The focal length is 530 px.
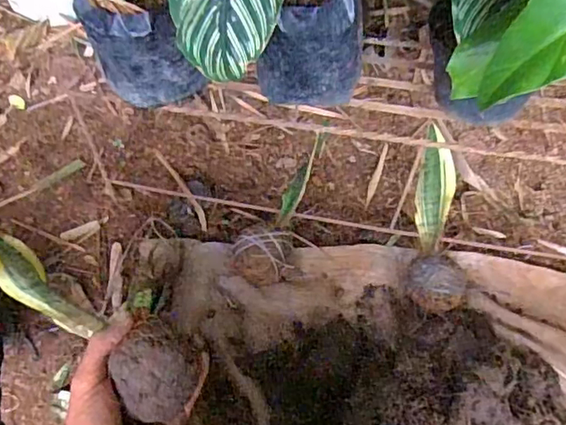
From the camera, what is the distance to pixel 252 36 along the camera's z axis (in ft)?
1.605

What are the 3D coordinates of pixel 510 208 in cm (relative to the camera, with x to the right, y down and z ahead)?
(42.3, -0.8, 99.0)

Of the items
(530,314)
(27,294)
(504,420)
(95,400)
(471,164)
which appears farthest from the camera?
(471,164)

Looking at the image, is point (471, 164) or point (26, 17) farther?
point (26, 17)

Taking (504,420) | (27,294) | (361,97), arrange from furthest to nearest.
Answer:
(361,97) → (504,420) → (27,294)

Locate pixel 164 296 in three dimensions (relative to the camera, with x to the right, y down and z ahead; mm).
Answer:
(-194, 138, 872)

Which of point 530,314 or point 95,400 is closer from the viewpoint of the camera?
point 95,400

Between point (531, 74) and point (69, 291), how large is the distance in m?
0.754

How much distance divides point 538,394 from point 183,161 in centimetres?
73.7

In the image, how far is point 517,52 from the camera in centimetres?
47.2

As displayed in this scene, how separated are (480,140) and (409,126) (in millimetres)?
151

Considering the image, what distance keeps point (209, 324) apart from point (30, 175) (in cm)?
50.1

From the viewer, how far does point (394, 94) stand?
1.177 metres

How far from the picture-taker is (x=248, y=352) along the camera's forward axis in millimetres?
805

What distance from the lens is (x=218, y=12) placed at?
0.495 meters

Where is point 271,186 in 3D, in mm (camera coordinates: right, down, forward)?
(-22, -50, 1028)

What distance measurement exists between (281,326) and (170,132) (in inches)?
19.49

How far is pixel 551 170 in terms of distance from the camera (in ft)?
3.477

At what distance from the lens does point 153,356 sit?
374mm

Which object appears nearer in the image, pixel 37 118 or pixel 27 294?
pixel 27 294

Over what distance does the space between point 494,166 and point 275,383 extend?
62.1cm

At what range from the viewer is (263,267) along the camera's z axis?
2.742 feet

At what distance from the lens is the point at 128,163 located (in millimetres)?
1059
